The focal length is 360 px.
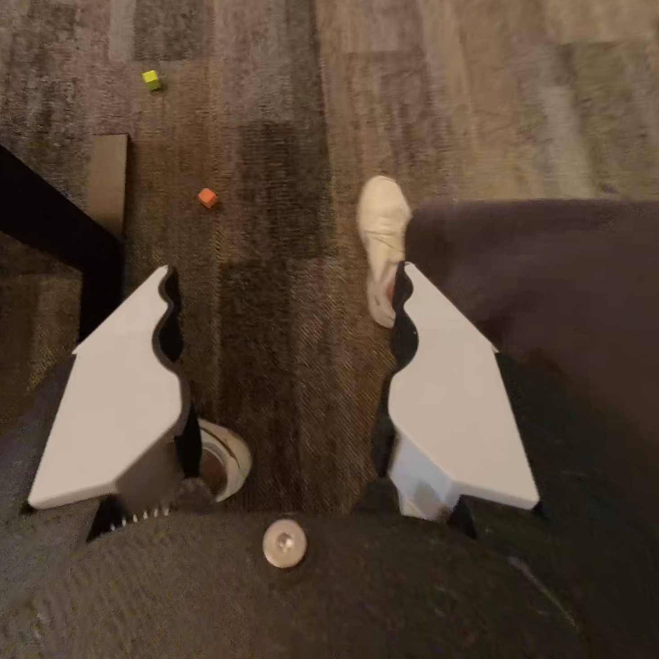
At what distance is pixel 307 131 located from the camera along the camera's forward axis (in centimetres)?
77.5

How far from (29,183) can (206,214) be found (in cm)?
33.6

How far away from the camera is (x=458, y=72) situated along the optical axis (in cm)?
83.7

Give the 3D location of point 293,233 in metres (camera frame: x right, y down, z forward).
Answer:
(-0.082, -0.209, 0.742)

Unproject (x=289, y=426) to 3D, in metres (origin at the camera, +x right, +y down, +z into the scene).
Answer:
(-0.082, 0.174, 0.694)

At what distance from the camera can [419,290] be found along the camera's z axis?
0.115m

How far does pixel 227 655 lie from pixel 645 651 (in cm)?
5.1

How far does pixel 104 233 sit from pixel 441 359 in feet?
2.364

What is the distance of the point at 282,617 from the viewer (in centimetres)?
4.7

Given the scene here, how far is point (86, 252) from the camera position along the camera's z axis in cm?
56.0

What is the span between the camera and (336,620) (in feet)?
0.155

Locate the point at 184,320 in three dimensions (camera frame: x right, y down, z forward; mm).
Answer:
(-293, -22, 693)

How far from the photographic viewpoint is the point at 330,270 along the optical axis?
742 millimetres

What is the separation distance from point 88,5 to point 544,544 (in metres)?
1.242

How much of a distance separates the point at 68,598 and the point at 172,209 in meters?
0.795

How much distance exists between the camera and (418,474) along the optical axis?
0.237 ft

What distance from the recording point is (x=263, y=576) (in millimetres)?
50

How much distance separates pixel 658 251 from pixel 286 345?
1.881ft
